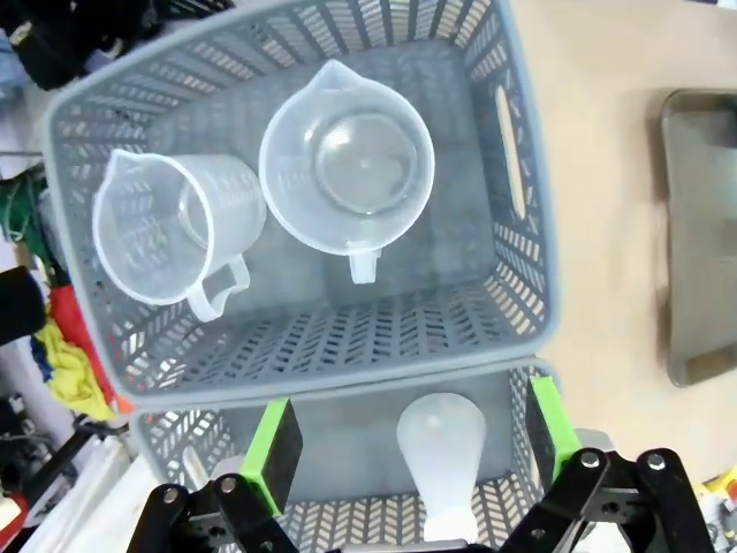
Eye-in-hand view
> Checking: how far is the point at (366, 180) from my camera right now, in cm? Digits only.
32.8
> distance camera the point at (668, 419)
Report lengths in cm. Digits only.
37.8
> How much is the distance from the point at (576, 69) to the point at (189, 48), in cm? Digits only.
29.7
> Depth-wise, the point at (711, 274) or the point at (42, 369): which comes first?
point at (711, 274)
